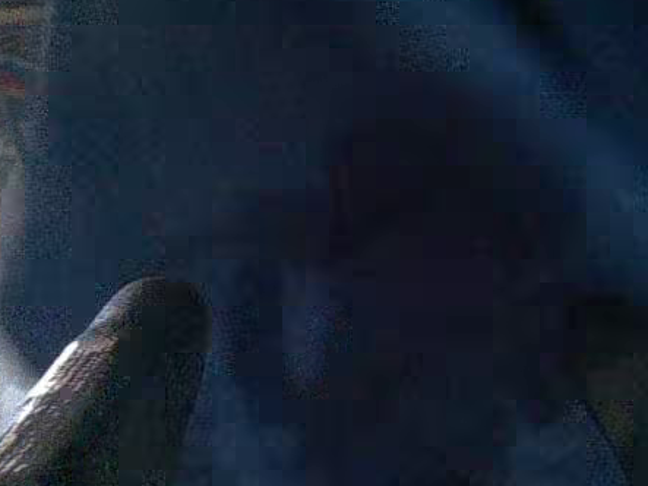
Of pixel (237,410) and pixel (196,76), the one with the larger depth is pixel (237,410).
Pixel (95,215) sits 4.8 in from the camera.
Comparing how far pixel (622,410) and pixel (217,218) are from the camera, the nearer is pixel (622,410).
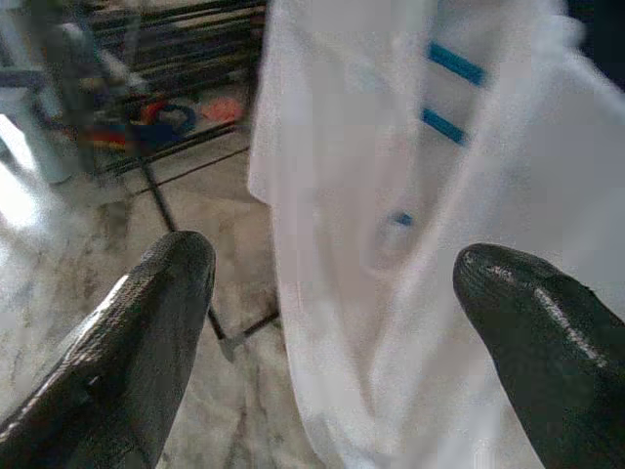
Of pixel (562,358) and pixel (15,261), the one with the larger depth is pixel (15,261).
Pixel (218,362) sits 33.4 in from the camera.
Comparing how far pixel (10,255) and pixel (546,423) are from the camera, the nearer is pixel (546,423).
